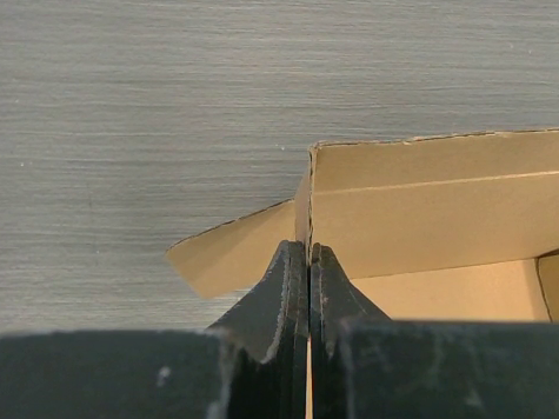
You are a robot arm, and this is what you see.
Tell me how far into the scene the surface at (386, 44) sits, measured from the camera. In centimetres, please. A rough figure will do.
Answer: roughly 46 centimetres
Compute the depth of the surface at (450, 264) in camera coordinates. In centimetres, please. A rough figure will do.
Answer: roughly 39 centimetres
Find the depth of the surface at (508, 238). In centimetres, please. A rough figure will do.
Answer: roughly 30 centimetres
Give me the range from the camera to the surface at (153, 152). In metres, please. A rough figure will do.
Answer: roughly 0.42 metres
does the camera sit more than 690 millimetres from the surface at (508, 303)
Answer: no
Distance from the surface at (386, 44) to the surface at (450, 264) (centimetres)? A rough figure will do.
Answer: roughly 23 centimetres
